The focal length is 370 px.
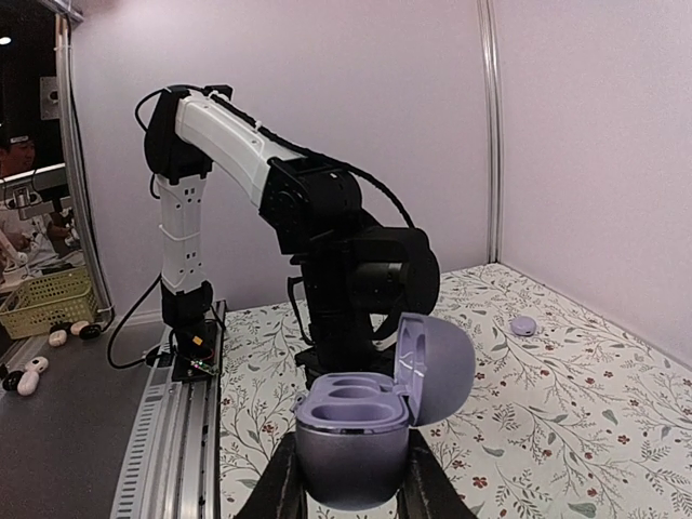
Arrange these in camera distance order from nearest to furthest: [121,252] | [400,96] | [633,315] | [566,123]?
1. [633,315]
2. [566,123]
3. [121,252]
4. [400,96]

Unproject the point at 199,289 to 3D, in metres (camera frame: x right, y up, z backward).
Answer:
(-0.240, -0.052, -0.567)

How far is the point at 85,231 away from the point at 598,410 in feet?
3.279

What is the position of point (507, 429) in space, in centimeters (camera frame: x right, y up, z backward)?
(20.0, -21.5, -39.6)

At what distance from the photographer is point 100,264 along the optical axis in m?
0.723

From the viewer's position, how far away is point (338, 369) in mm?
335

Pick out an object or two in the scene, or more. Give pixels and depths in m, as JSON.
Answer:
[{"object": "charging case", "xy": [356, 439], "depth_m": 0.071}]

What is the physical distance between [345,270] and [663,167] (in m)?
0.574

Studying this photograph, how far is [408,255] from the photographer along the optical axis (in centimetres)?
26.8

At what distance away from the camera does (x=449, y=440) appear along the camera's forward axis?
39.7cm

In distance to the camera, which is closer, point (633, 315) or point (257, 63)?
point (633, 315)

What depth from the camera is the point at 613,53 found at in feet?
1.582

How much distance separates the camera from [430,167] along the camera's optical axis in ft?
2.891

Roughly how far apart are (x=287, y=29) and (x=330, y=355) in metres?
0.698

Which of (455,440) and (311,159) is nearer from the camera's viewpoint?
(311,159)

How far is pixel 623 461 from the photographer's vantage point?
299 millimetres

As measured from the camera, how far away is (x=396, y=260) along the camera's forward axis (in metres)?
0.275

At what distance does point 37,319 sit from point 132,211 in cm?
38.9
